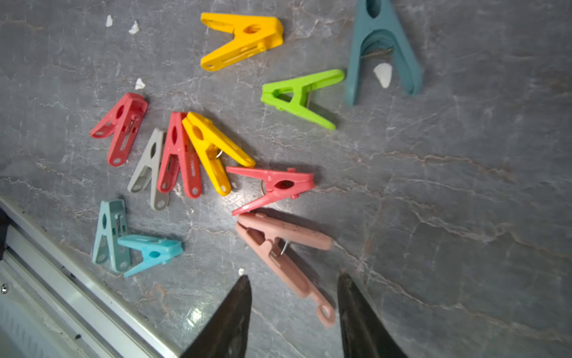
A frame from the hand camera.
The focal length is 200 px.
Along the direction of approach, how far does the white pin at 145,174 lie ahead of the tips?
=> 0.073 meters
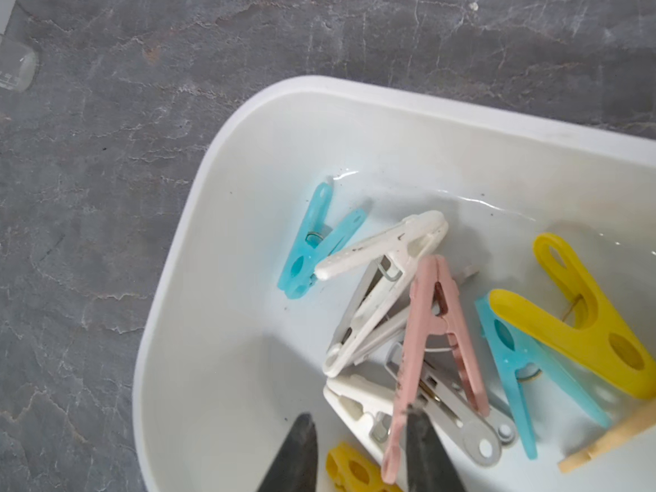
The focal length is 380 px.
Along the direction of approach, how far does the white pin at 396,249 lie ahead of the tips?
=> 0.073 meters
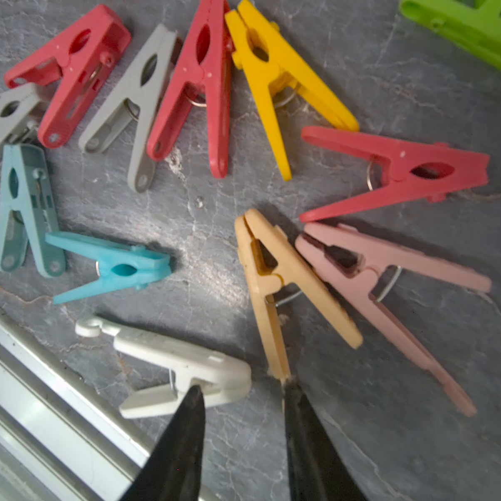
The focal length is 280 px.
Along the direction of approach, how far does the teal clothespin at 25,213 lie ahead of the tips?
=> 0.050 meters
